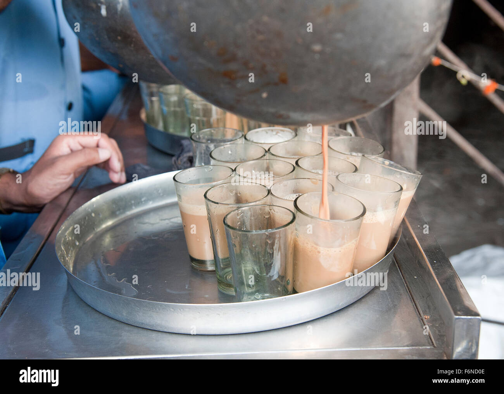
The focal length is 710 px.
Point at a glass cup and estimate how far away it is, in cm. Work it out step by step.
Position in the image: (216, 220)
Edges: (218, 289), (236, 185)
Span in the image = sqrt((236 - 218)^2 + (289 - 185)^2) = 106 px
True span: about 10.0 cm
Distance = focal length * true span / span in the image = 710 * 10.0 / 106 = 67.0 cm
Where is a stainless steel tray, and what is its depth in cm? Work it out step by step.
Position in the image: (161, 272)
Edges: (57, 234), (347, 305)
Span in the image = sqrt((347 - 57)^2 + (305 - 234)^2) = 299 px
True span: about 29.5 cm
Distance = focal length * true span / span in the image = 710 * 29.5 / 299 = 70.1 cm
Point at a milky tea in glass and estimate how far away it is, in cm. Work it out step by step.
Position in the image: (197, 210)
Edges: (197, 268), (199, 166)
Span in the image = sqrt((199 - 197)^2 + (268 - 166)^2) = 102 px
True span: about 10.2 cm
Distance = focal length * true span / span in the image = 710 * 10.2 / 102 = 71.0 cm
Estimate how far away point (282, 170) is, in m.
0.731
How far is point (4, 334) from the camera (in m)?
0.634
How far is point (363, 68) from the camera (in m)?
0.446
